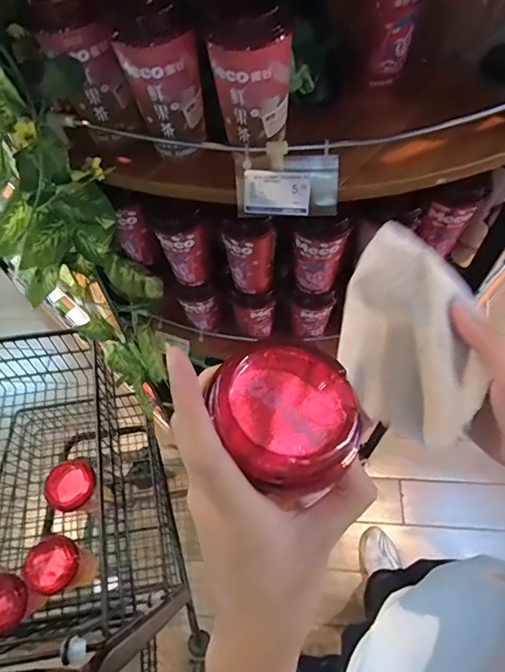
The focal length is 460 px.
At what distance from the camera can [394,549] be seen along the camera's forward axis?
1394 mm

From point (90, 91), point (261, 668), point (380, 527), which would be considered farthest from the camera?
point (380, 527)

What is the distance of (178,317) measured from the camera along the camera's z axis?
767 millimetres

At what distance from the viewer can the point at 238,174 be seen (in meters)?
0.465

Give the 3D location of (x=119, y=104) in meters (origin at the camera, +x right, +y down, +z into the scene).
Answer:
(-0.138, -0.241, 0.481)

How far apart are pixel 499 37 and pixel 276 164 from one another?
32.74 inches

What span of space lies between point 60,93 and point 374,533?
1.412 meters

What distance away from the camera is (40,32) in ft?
1.354

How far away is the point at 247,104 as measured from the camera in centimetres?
41.6

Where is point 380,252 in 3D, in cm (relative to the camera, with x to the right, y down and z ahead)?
(9.6, -6.3, 34.6)

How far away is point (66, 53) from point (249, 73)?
172mm

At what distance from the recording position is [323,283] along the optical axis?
0.630 m

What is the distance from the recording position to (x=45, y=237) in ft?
1.935

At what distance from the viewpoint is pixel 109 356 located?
826 mm

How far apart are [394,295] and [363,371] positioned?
0.207ft

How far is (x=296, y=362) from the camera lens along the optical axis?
257 millimetres

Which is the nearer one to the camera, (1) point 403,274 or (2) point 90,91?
(1) point 403,274

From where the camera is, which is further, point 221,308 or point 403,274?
point 221,308

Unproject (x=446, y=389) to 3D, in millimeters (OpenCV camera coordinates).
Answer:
(143, 40, 342)

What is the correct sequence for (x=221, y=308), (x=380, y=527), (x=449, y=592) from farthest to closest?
1. (x=380, y=527)
2. (x=221, y=308)
3. (x=449, y=592)

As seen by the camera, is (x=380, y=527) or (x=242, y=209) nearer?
(x=242, y=209)

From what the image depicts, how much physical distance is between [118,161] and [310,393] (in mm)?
385

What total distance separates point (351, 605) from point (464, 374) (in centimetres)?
121.5
